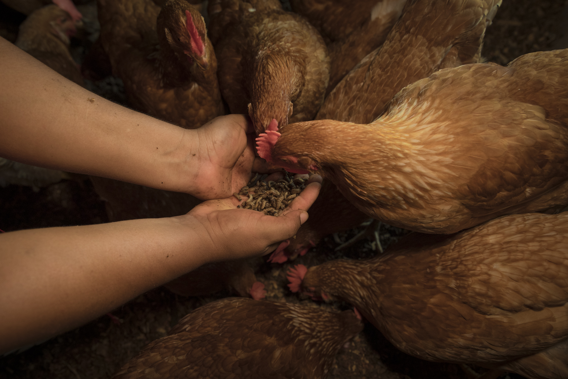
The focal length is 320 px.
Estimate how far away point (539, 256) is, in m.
0.31
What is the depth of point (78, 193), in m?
0.53
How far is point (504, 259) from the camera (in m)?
0.32
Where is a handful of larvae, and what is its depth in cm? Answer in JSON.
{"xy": [270, 193], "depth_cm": 40.3}
